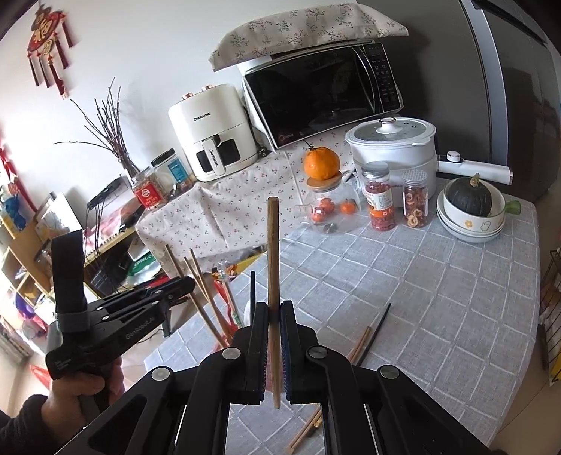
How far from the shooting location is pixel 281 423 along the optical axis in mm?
245

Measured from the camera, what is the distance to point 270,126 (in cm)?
60.4

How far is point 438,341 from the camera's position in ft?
0.835

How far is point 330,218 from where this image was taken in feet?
1.932

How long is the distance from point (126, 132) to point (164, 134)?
0.186 metres

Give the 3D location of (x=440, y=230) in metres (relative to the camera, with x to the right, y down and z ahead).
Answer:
(0.347, -0.001, 0.414)

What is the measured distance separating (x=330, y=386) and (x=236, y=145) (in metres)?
0.707

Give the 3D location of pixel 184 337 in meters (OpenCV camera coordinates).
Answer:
(-0.215, 0.241, 0.441)

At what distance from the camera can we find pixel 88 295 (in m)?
0.826

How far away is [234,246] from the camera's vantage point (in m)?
0.789

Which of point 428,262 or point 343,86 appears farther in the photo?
point 343,86

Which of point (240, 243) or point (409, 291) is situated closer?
point (409, 291)

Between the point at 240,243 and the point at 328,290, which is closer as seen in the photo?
the point at 328,290

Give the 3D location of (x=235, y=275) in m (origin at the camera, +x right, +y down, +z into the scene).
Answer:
(-0.163, 0.172, 0.808)

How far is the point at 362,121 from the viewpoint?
65.5cm

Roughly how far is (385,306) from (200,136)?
2.140 ft

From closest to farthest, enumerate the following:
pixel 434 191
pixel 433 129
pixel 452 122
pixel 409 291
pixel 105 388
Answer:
1. pixel 105 388
2. pixel 409 291
3. pixel 433 129
4. pixel 434 191
5. pixel 452 122

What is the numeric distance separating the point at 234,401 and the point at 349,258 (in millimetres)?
432

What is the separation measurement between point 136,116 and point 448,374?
1222 mm

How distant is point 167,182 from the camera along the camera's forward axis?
0.716 metres

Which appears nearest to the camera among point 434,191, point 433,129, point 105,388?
point 105,388

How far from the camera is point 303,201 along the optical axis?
77.3 centimetres

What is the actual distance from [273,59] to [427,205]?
528mm
